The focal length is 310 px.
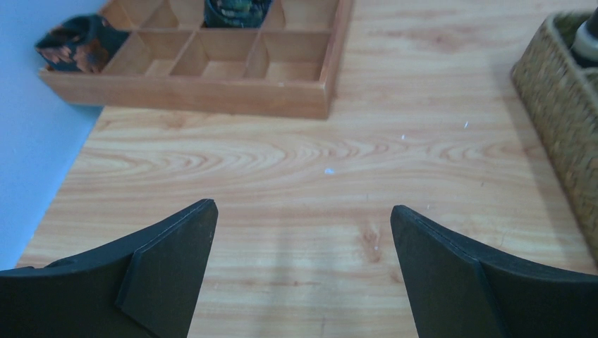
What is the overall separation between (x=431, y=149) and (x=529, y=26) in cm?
23.7

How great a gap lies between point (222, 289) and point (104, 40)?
1.015ft

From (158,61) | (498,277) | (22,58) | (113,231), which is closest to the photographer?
(498,277)

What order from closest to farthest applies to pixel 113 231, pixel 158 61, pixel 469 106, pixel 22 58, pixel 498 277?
pixel 498 277, pixel 113 231, pixel 469 106, pixel 22 58, pixel 158 61

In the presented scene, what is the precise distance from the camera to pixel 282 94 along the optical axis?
1.006 ft

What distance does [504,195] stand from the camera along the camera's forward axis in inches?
10.13

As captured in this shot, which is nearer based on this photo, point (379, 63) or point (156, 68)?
point (379, 63)

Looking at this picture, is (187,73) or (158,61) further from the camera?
(158,61)

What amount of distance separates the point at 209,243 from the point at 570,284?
12.9 cm

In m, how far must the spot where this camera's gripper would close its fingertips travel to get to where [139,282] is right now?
0.080

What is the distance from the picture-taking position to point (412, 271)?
120 mm

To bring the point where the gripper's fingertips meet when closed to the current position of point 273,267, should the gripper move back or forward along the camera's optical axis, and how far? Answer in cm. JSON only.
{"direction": "forward", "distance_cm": 9.9}

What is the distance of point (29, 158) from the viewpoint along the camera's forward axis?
0.340 m

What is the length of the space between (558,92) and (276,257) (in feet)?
0.910

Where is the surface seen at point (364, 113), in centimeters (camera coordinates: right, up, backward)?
(6.4, 6.3, -32.7)

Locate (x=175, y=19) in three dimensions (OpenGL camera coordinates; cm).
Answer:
(-18.8, 22.2, -43.9)

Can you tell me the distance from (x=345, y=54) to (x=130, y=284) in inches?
14.43

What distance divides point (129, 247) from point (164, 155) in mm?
262

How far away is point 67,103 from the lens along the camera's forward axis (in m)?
0.389

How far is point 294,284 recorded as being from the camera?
0.239 meters

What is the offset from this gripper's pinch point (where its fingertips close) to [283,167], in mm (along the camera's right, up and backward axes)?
(-20, 23, -152)

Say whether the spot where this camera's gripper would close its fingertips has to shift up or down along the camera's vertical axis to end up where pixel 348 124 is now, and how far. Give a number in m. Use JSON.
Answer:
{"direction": "up", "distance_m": 0.068}

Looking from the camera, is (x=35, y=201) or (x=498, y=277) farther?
(x=35, y=201)

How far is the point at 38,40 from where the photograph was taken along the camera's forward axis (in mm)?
356

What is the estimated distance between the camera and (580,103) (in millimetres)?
234

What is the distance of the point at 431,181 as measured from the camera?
273 mm

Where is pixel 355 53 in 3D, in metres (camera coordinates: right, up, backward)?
(0.064, 0.150, -0.383)
